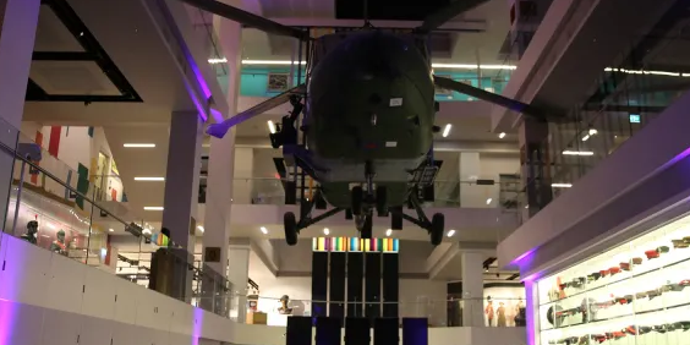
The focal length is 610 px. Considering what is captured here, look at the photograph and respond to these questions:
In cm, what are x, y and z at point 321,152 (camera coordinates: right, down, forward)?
(-26, -22, 668)

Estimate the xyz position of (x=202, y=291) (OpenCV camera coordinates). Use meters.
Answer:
(-2.93, 2.46, 12.62)

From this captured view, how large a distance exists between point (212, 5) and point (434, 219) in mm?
4108

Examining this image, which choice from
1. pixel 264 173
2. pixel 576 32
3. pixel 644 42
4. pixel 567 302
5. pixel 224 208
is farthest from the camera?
pixel 264 173

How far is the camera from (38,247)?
587 centimetres

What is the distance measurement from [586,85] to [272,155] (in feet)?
56.7

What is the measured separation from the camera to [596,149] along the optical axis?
8.79 metres

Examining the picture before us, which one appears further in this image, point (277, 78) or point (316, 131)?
point (277, 78)

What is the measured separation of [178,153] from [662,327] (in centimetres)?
993

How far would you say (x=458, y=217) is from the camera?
62.2 feet

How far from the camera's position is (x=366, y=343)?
15266mm

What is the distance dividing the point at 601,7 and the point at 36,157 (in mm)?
7545

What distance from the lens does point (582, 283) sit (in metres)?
10.7

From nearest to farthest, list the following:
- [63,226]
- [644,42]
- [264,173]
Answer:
[63,226], [644,42], [264,173]

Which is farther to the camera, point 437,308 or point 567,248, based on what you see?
point 437,308

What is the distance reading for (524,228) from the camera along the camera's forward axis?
1193 cm

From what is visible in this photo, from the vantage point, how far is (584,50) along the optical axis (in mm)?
9831

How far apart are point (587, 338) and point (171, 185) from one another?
8.88 metres

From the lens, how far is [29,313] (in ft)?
18.6

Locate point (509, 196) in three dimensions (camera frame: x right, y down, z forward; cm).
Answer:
(444, 65, 1636)

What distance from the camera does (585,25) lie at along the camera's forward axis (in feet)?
30.2

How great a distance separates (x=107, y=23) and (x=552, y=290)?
31.5 ft

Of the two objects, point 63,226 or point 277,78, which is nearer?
point 63,226
